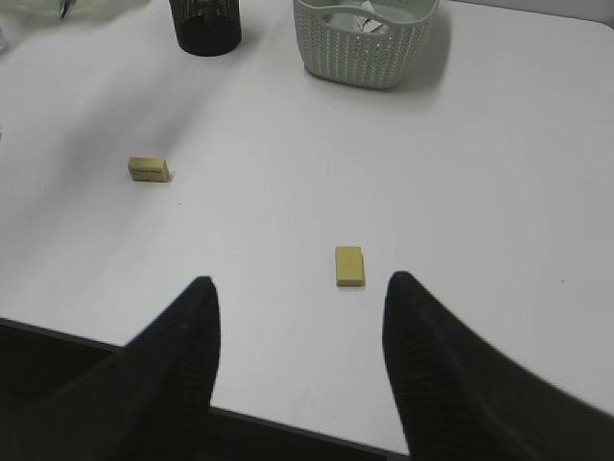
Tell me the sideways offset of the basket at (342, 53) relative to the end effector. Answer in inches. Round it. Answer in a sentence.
The TCP must translate sideways to align with the basket at (342, 53), by 2 in right.

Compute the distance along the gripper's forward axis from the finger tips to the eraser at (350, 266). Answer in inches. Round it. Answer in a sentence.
In the pointing direction, the distance still to close between the jaws and the eraser at (350, 266) is 9 in.

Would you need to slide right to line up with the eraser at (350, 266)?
Yes.

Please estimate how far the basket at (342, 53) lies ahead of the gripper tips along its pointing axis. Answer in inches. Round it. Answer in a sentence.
To be level with the basket at (342, 53), the gripper must still advance 16 in.

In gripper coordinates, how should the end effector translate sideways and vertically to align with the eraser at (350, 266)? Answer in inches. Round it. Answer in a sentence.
The in-plane displacement from the gripper axis to the eraser at (350, 266) amounts to 2 in right and 5 in down.

